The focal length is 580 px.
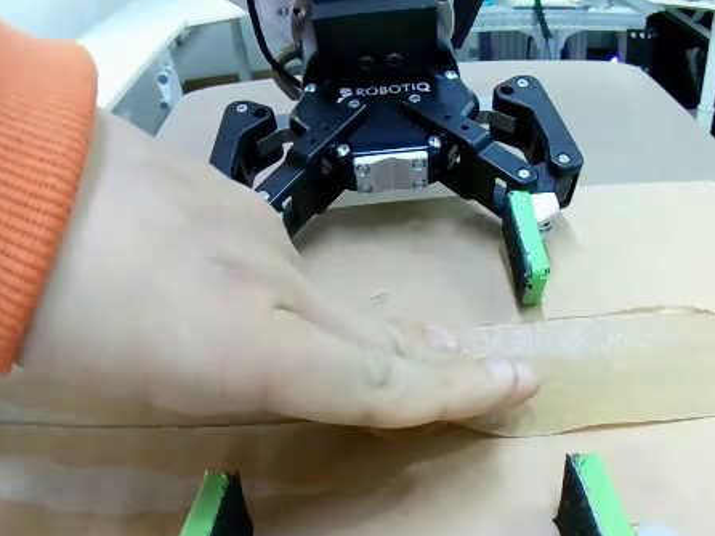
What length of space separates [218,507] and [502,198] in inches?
6.09

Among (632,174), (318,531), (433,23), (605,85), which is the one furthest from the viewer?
(605,85)

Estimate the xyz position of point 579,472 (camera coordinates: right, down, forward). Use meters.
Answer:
(0.048, 0.043, 0.113)

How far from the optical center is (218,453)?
0.551ft

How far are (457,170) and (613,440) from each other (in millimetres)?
123

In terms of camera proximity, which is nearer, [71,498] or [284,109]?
[71,498]

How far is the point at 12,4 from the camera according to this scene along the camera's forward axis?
57.06 inches

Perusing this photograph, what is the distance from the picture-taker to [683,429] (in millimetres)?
153

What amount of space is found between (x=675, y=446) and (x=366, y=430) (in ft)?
0.307

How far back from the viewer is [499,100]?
23.9 cm

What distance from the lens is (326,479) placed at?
0.475 feet

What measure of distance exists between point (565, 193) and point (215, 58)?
2676 millimetres

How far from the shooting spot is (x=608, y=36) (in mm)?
1774

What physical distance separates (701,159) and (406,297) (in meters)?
0.423

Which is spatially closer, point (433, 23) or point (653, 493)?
point (653, 493)

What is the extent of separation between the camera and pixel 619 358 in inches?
7.01

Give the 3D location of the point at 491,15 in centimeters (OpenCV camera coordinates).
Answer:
(35.1, -67.1, 141.8)

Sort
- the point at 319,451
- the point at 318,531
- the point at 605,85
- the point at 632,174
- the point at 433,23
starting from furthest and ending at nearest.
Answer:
the point at 605,85
the point at 632,174
the point at 433,23
the point at 319,451
the point at 318,531

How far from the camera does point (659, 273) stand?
0.677ft

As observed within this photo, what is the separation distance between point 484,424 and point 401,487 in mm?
38

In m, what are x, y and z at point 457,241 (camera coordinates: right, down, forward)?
(0.041, -0.011, 0.235)

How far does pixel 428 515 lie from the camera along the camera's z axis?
0.440ft

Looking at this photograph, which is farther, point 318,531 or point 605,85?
point 605,85
